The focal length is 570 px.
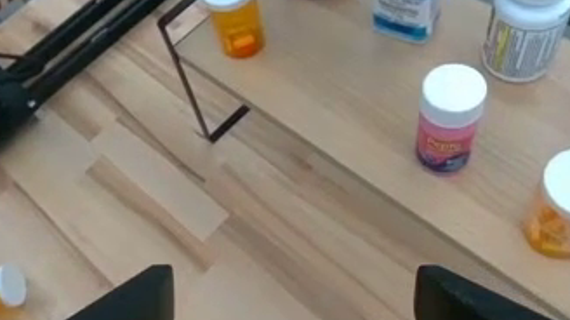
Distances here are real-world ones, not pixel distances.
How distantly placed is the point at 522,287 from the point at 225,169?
1.118 ft

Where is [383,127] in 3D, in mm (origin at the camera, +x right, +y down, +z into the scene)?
(74, -24, 443)

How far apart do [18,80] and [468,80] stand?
1.897 feet

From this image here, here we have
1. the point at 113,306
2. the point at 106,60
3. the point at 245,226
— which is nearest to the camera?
the point at 113,306

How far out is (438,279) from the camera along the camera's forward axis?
0.098m

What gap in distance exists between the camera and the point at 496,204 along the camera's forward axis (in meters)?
0.396

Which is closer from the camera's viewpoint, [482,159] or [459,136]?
[459,136]

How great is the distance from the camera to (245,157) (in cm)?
62.6

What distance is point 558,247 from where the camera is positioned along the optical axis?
0.358 m

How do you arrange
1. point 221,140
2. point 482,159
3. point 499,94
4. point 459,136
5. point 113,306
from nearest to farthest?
point 113,306 < point 459,136 < point 482,159 < point 499,94 < point 221,140

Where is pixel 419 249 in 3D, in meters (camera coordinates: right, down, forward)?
(0.127, 0.086, 0.543)

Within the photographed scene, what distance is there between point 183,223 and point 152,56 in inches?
9.99

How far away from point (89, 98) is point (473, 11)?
46.1 centimetres

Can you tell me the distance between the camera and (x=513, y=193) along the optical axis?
399mm

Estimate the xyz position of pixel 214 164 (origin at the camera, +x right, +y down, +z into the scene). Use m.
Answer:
(-0.079, 0.005, 0.625)

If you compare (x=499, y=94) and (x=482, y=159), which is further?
(x=499, y=94)

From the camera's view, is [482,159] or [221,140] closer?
[482,159]

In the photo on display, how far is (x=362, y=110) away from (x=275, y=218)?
6.86 inches

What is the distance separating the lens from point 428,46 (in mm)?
480

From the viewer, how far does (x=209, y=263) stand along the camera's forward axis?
22.09 inches

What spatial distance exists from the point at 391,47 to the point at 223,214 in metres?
0.240

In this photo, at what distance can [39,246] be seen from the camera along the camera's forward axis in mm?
596

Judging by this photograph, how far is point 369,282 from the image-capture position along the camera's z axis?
0.530m
